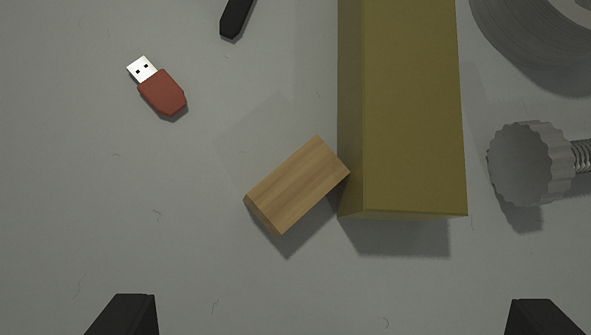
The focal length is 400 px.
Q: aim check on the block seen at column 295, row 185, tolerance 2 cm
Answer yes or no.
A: yes
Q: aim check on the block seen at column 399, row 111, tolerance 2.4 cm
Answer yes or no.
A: no
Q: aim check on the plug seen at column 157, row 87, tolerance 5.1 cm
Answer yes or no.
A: no
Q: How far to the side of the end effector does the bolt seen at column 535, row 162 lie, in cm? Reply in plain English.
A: The TCP must translate sideways to align with the bolt seen at column 535, row 162, by 11.7 cm to the right.
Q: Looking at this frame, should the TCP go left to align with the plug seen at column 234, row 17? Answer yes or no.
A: yes
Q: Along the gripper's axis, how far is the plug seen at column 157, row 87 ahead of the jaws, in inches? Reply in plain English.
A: Looking down the gripper's axis, the fingertips are behind the plug seen at column 157, row 87 by 5.0 in.
